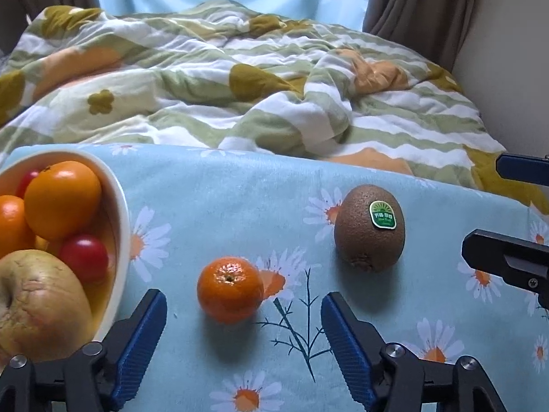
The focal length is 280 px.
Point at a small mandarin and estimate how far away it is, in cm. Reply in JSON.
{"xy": [230, 290], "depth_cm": 13.9}
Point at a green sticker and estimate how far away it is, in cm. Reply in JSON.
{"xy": [383, 215], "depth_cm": 15.7}
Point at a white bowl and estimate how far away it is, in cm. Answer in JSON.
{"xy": [121, 236], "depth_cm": 14.6}
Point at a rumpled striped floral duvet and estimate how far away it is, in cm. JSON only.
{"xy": [225, 83], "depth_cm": 54.2}
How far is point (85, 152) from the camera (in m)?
0.181
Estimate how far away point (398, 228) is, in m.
0.156
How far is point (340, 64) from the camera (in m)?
0.574
